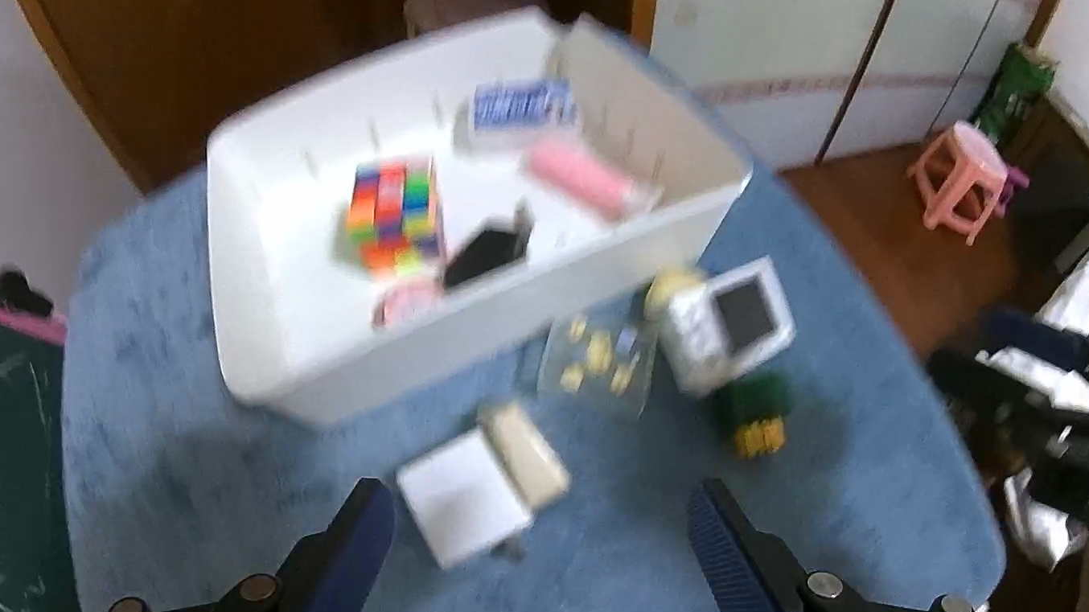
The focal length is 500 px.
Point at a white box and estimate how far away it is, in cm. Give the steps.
Position in the image: (462, 504)
Opposite edges: (416, 524), (506, 476)
Apparent size = √((506 − 416)² + (524 − 476)²) = 102 px
Physical size ≈ 5.2 cm
Distance from the camera = focal length × physical size / apparent size = 500 × 5.2 / 102 = 25.5 cm
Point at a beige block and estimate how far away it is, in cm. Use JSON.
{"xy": [531, 452], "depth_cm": 24.3}
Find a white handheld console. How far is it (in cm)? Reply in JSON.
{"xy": [732, 323], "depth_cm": 27.1}
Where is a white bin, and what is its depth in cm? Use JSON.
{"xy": [454, 335], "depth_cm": 25.7}
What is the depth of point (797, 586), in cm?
7.2
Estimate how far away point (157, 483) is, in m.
0.268
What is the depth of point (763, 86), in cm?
93.4
